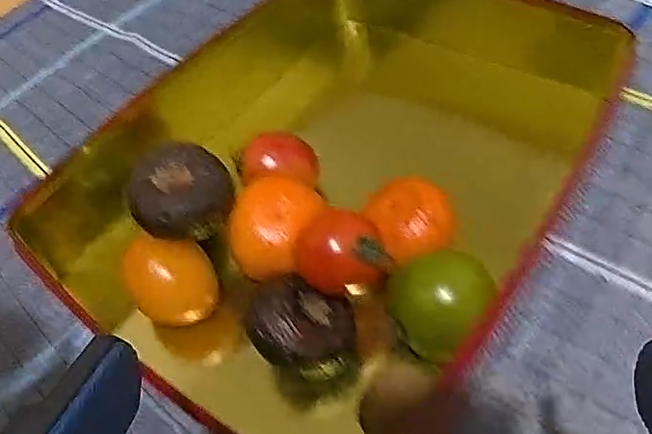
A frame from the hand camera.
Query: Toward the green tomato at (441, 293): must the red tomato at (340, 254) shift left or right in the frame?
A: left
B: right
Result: B
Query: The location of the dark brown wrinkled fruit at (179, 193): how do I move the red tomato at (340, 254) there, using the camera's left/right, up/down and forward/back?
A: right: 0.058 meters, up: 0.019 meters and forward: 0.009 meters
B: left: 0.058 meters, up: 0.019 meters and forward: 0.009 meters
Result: B
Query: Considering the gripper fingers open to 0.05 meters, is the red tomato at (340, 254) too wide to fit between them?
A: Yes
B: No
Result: B
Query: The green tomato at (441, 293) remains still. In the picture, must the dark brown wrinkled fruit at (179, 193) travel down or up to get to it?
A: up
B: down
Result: B
